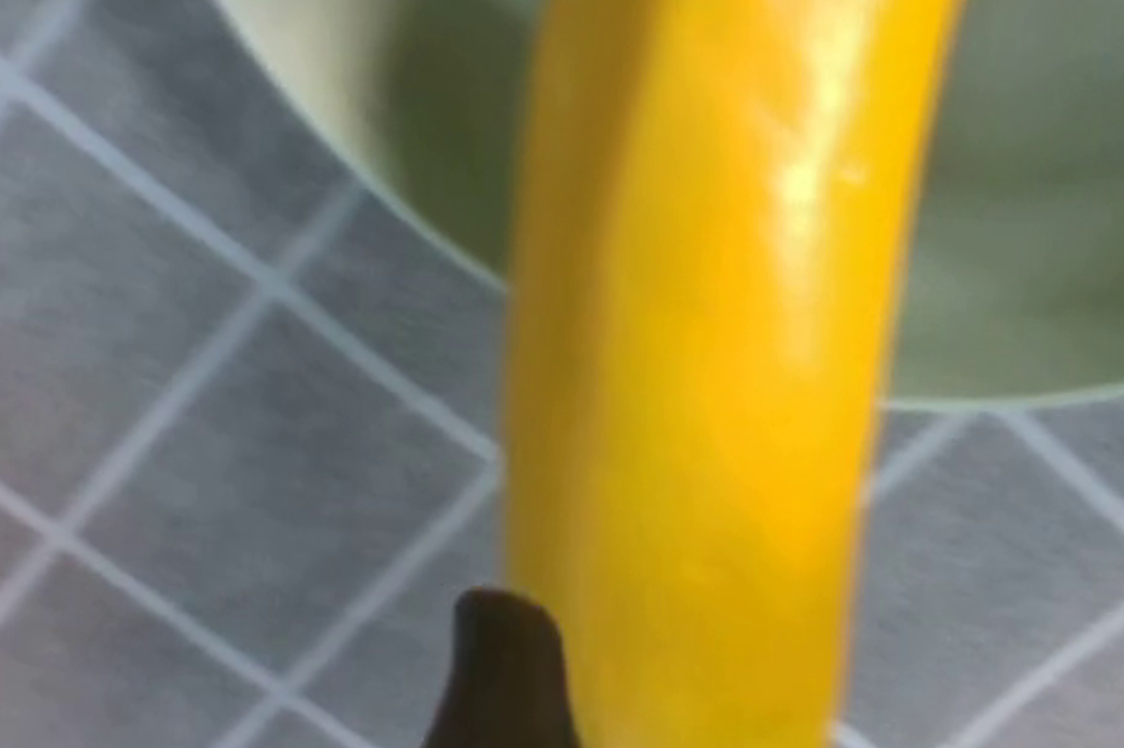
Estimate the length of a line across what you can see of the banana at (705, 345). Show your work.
Real size ~ 3.4 cm
Edges: (513, 302), (882, 385)
Size in pixels = sqrt((882 - 513)**2 + (385 - 302)**2) = 378 px
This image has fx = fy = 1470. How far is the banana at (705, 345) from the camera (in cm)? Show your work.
Distance = focal length * real size / size in pixels = 1470 * 3.4 / 378 = 13.2 cm
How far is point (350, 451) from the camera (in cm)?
19.8
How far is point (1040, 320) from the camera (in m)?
0.164
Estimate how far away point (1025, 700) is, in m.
0.205
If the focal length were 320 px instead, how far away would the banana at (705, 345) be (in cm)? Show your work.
Distance = focal length * real size / size in pixels = 320 * 3.4 / 378 = 2.9 cm
